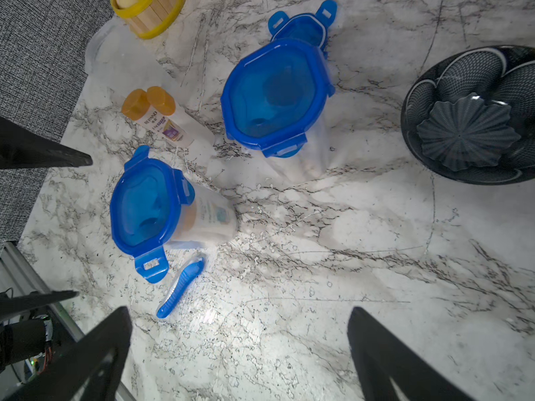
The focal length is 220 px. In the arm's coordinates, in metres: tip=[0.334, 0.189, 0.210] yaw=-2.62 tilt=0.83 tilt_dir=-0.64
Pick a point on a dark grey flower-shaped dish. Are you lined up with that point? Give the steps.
Dark grey flower-shaped dish: at (484, 113)
Going straight down, the gripper lands at: (308, 284)
Error right in the image ≈ 0.182 m
Error up in the image ≈ 0.155 m
Image right, in the arm's axes = (cos(yaw), sin(yaw)) = (cos(-2.62), sin(-2.62)) = (-0.867, -0.498)
Image up, in the arm's axes = (-sin(yaw), cos(yaw)) = (0.498, -0.867)
Move = error right × image right + error up × image up = 0.182 × (-0.867, -0.498) + 0.155 × (0.498, -0.867) = (-0.081, -0.225) m
Target = tip + move = (0.334, 0.189) + (-0.081, -0.225) = (0.253, -0.036) m
Length of the move = √((-0.081)² + (-0.225)²) = 0.239 m
Lined up (within 0.02 m)? 0.239 ≥ 0.02, so no
